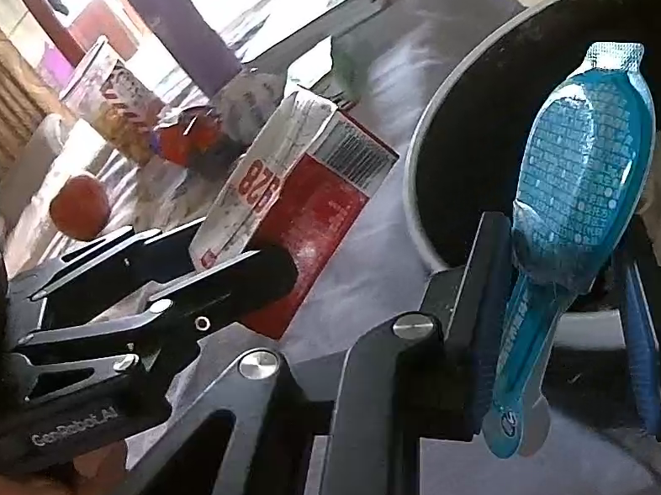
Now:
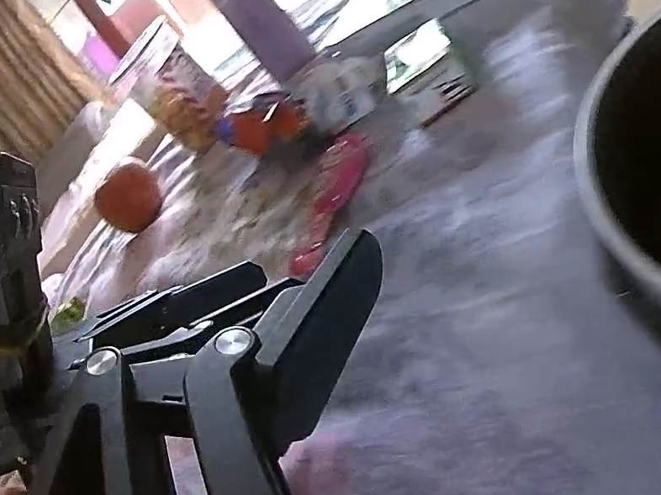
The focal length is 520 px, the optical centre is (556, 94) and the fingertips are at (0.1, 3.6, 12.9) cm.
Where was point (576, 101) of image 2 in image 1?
[421, 114]
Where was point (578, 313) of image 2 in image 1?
[400, 299]
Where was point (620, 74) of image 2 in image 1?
[459, 88]
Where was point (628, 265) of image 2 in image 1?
[424, 258]
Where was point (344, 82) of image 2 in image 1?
[252, 97]
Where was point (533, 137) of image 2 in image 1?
[390, 146]
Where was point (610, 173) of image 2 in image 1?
[439, 180]
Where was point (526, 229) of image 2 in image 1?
[371, 228]
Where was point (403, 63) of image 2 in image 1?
[296, 79]
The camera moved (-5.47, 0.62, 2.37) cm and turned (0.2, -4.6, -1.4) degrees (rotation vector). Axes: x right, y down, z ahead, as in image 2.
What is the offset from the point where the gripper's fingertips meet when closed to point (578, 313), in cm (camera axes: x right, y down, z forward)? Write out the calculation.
Match in image 1: (400, 299)
Lens distortion: too large to triangulate
Estimated depth ~ 16.8 cm
Right of the camera ~ 0.7 cm
Down from the camera ~ 7.6 cm
Offset = (right, down, depth) - fingertips = (0.7, 7.6, 16.8) - (0.1, 3.6, 12.9) = (0.6, 4.0, 3.9) cm
If I closed now, would that point be between the fingertips? no
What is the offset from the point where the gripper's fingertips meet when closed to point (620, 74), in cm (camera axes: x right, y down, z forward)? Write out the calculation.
Match in image 1: (459, 88)
Lens distortion: small
Corrected for the turn = (459, 88) rotated by (-0.2, 4.6, 1.4) degrees = (502, 88)
Disparity in x = 502 - 620 = -118 px
Pixels from centre = 502 - 556 = -54 px
Depth = (focal length * move right - pixels from centre * move ahead) / disparity = (520 * (-5.47) - (-54) * 2.37) / (-118) = (-2844.4 - (-127.98)) / (-118) = -2716.42 / (-118) = 23.0 cm
Right of the camera = (x - centre x) * depth / focal length = (620 - 556) * 23.0 / 520 = 2.8 cm
Down from the camera = (y - centre y) * depth / focal length = (74 - 94) * 23.0 / 520 = -0.9 cm
Offset = (right, down, depth) - fingertips = (2.8, -0.9, 23.0) - (0.1, 3.6, 12.9) = (2.7, -4.5, 10.1) cm
If I closed now, would that point be between the fingertips? no
